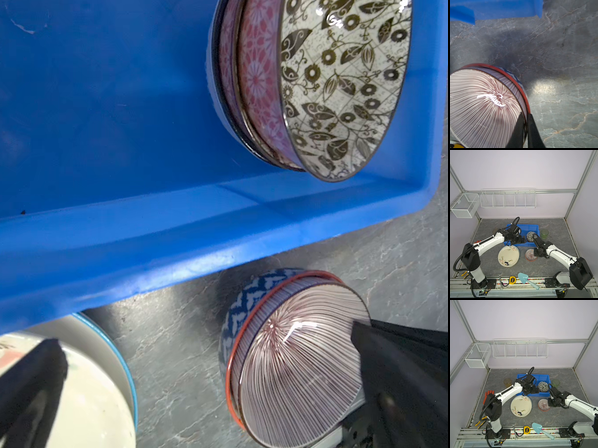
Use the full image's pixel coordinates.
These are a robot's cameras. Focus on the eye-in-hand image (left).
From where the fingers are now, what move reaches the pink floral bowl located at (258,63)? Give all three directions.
right by 0.9 inches; up by 3.0 inches; forward by 2.6 inches
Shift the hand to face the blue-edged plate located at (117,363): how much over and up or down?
left by 2.0 inches; down by 3.1 inches
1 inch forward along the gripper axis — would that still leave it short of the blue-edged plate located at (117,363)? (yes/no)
yes
